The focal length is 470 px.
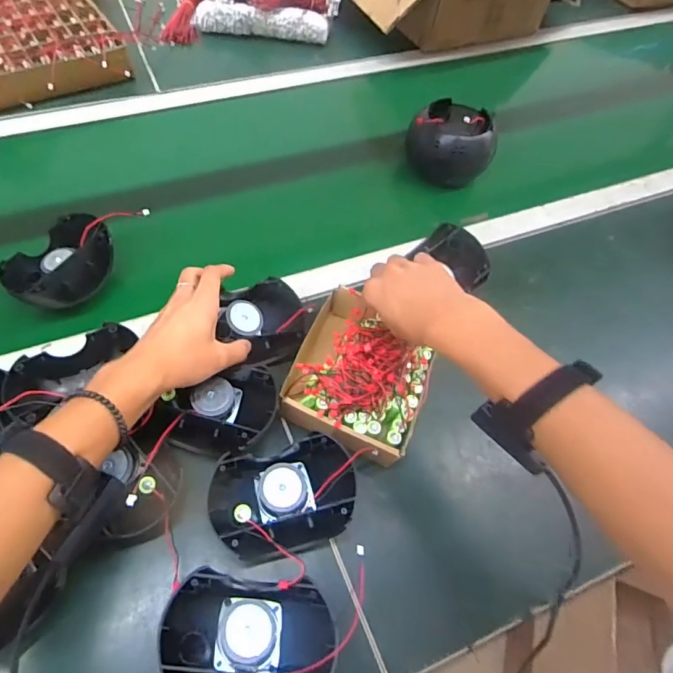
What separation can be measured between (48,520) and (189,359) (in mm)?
157

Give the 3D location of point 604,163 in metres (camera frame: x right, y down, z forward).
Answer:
(0.871, -0.581, 1.668)

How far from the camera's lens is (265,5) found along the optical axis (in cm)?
86.5

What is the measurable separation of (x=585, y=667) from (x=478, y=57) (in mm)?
1181

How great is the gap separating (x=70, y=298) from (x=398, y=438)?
0.397m

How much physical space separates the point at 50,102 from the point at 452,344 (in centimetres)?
75.4

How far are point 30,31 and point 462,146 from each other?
756 millimetres

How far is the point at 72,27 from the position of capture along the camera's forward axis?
76.6 centimetres

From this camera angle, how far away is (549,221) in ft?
2.426

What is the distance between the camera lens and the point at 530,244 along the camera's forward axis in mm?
722

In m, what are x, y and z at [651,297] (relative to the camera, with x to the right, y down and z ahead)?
(0.431, -0.057, 0.714)

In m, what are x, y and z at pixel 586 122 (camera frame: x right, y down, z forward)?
(0.789, -0.694, 1.604)

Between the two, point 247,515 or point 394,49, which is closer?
point 247,515

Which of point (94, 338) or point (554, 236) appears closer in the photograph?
point (94, 338)

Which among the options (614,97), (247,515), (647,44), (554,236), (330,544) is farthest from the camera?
(614,97)

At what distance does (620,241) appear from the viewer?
28.92 inches

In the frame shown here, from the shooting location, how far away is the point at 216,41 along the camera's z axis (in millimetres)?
912

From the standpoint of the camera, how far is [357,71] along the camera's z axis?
2.988 ft

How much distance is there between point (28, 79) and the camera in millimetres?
686

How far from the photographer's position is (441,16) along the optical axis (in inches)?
34.94

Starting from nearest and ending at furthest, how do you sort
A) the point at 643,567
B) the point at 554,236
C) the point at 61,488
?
1. the point at 61,488
2. the point at 643,567
3. the point at 554,236

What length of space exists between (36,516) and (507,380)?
1.138 ft

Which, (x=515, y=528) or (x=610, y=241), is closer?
(x=515, y=528)
